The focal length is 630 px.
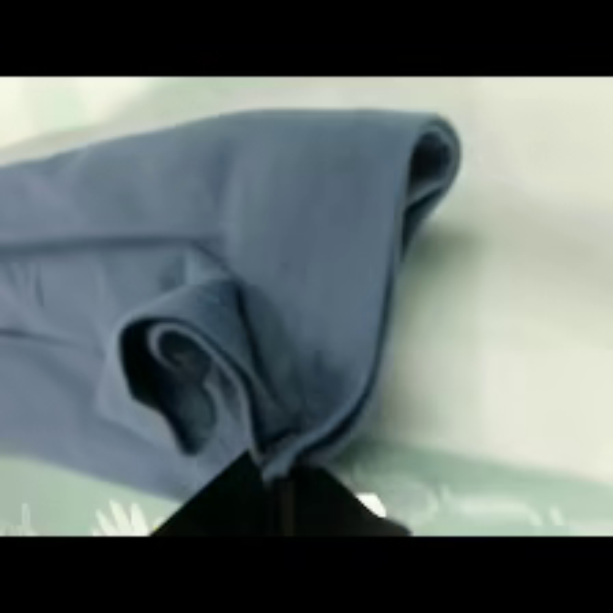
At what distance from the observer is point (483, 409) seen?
0.192 metres

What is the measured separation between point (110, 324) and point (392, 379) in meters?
0.126

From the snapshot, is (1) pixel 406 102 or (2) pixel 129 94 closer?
(1) pixel 406 102

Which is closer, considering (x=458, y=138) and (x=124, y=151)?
(x=458, y=138)

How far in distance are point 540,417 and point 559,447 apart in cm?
1.0

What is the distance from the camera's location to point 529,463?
18.9 cm

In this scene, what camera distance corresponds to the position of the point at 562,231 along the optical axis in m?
0.158

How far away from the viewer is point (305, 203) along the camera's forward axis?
0.200 metres

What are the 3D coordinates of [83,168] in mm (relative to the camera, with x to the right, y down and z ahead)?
(-73, -69, 251)

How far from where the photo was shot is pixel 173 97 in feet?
0.728

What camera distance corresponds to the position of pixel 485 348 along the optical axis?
184mm

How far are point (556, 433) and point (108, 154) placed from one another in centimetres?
18.7

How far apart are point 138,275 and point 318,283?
3.32 inches

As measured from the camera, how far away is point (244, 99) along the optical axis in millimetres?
204

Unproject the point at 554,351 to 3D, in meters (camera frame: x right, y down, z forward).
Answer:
(0.078, 0.003, 0.171)

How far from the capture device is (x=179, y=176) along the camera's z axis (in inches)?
8.87

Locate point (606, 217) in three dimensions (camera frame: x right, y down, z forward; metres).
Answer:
(0.081, -0.029, 0.150)

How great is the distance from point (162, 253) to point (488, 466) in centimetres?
14.0

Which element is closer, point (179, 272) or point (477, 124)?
point (477, 124)

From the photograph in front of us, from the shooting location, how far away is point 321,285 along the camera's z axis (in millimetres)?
205

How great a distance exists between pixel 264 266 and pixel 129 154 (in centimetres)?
7.1
